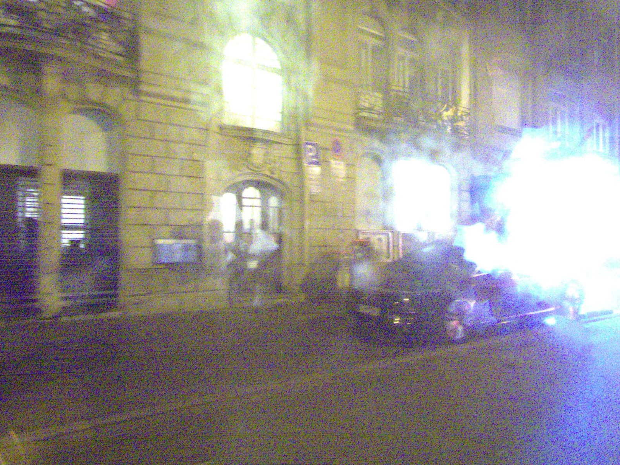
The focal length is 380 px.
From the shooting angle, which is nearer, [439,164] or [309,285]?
[309,285]

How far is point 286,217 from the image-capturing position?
29.1 feet

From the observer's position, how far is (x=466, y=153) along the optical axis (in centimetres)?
1231

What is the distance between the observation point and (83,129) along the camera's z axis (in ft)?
21.8

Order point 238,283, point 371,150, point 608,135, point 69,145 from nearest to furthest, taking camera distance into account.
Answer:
1. point 69,145
2. point 238,283
3. point 371,150
4. point 608,135

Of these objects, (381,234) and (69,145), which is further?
(381,234)

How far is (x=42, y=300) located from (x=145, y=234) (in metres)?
1.90

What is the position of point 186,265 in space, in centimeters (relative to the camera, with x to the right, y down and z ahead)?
(-244, 62, 737)

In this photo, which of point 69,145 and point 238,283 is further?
point 238,283

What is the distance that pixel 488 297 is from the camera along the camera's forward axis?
19.9ft

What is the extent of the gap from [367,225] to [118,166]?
619 centimetres

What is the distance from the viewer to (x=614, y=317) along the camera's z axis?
7354 mm

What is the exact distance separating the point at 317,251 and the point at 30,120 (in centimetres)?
609

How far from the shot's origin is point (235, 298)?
7825mm

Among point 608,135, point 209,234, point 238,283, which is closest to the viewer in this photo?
point 209,234

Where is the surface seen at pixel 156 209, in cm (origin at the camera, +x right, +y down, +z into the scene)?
(-290, -43, 707)

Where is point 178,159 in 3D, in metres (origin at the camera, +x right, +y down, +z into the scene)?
(-2.56, -1.38, 7.33)

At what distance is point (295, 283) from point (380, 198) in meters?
3.57

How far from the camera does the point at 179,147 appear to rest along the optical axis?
732 centimetres

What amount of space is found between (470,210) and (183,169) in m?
8.95

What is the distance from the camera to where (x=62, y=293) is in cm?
683

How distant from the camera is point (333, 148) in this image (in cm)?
727

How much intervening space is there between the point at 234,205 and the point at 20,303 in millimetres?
4304
